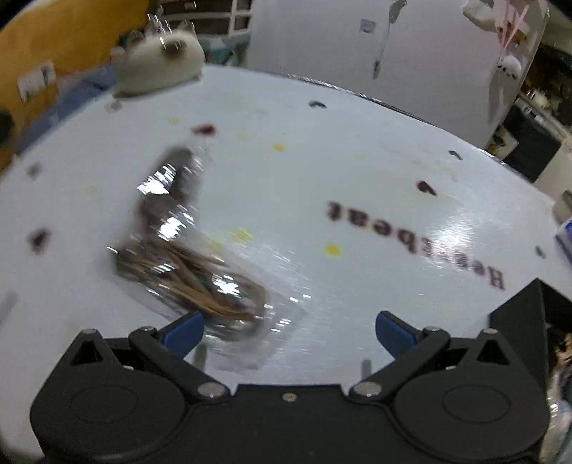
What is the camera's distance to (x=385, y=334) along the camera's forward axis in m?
0.127

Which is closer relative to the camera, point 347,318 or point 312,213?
point 347,318

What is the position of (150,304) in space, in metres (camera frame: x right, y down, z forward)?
(-0.099, 0.040, 0.167)

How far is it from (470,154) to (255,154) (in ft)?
1.342

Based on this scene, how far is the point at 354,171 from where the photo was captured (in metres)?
0.292

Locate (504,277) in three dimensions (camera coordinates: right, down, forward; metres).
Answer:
(0.248, 0.035, 0.233)

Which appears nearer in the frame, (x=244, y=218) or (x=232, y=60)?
(x=244, y=218)

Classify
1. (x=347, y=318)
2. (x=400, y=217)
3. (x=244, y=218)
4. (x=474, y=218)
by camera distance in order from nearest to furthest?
(x=347, y=318) < (x=244, y=218) < (x=400, y=217) < (x=474, y=218)

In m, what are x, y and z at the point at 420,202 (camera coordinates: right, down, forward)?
(0.149, -0.051, 0.279)

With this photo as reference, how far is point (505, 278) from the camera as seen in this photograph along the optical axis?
0.764 feet

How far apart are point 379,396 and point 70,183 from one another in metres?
0.342

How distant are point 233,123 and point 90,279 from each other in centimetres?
25.9

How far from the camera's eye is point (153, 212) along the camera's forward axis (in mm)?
193

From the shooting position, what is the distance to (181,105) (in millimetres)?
344

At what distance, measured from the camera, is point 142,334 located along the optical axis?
8.5cm

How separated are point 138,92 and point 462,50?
1.072 meters

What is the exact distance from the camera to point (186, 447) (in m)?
0.039

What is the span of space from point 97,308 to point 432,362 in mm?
208

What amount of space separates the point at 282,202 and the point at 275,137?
0.118m

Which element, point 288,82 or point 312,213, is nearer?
point 312,213

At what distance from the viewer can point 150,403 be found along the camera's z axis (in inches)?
1.95

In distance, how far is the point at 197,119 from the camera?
1.043 ft

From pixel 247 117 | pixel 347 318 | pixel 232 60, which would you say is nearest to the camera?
pixel 347 318
